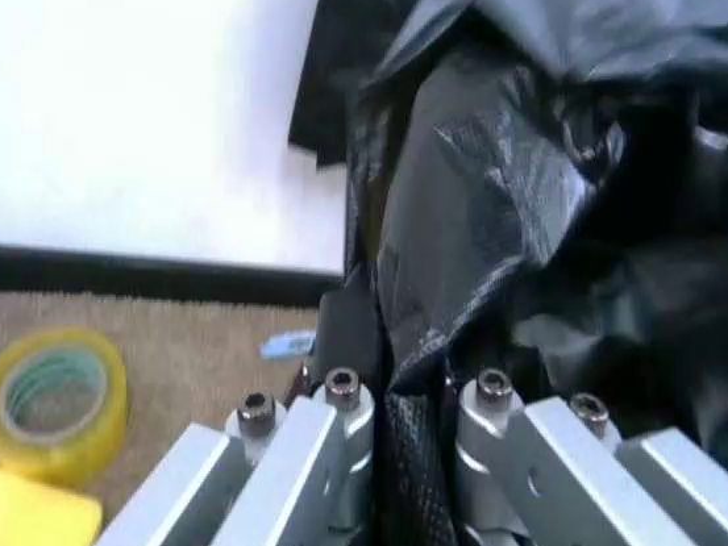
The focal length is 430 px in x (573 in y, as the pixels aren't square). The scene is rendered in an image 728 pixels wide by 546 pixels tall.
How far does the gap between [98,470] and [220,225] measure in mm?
231

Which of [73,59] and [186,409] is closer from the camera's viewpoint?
[73,59]

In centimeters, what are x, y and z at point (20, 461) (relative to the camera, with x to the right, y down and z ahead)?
(-29.9, 12.3, 36.1)

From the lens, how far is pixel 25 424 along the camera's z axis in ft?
1.330

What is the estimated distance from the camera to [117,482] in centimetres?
41.4

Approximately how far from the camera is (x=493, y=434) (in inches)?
3.36

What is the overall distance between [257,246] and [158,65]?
196mm

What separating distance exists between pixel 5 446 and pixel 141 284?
0.193m

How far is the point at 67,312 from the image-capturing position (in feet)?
1.612

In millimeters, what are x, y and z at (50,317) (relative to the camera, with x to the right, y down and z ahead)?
(-360, 39, 481)

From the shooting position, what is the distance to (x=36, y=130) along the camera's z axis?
39.8 centimetres

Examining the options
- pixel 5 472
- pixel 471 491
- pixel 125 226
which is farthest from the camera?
pixel 125 226

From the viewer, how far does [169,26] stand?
0.382 metres

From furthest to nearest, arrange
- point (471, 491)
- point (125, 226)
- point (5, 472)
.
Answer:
point (125, 226)
point (5, 472)
point (471, 491)

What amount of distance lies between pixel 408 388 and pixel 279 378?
0.475 m

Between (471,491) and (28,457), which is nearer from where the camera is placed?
(471,491)

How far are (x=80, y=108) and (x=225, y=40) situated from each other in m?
0.146

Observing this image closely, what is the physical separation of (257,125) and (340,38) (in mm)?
129

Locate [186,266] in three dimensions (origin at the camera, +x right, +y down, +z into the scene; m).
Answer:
(-0.221, -0.006, 0.527)

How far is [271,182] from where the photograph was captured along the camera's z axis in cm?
49.6

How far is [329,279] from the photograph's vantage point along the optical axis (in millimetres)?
601

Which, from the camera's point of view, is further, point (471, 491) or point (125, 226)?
point (125, 226)

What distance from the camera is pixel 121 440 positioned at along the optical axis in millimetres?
437
